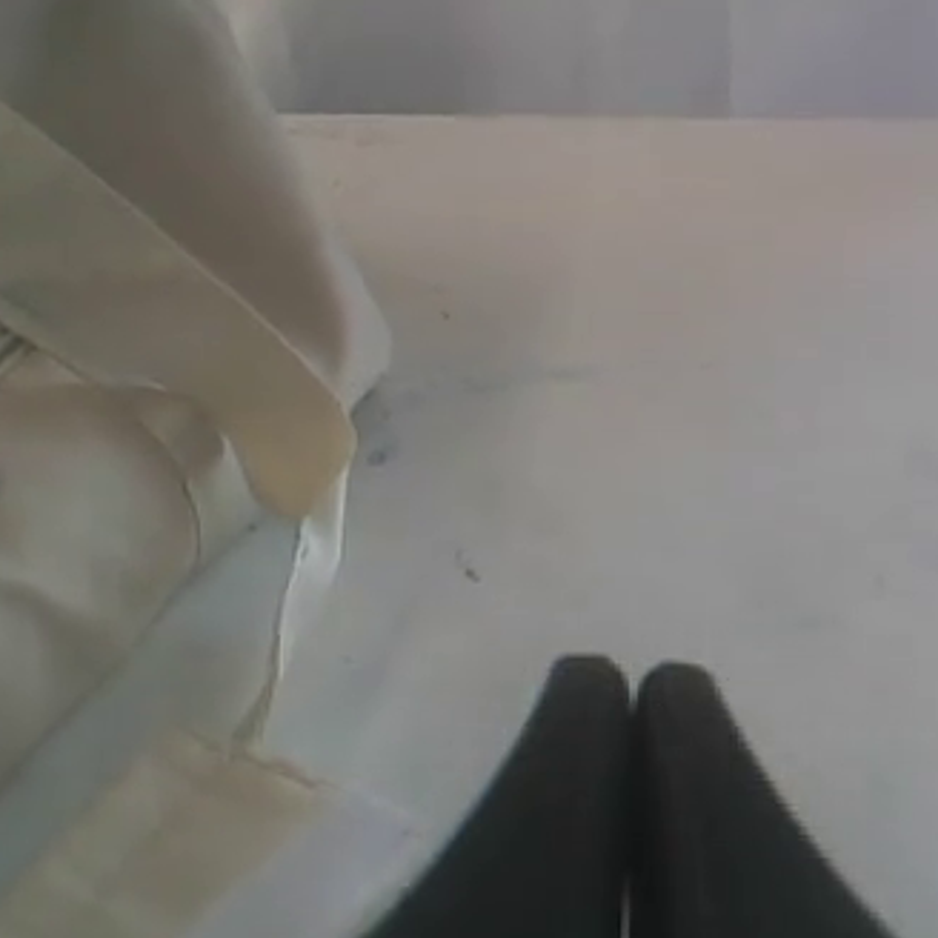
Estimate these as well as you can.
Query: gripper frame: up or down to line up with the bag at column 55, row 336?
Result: The gripper should go down.
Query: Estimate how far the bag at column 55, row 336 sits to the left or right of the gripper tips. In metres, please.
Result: For the bag at column 55, row 336: 0.150 m left.
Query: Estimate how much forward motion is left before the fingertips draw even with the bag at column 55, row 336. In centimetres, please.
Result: Roughly 25.8 cm ahead of the tips.
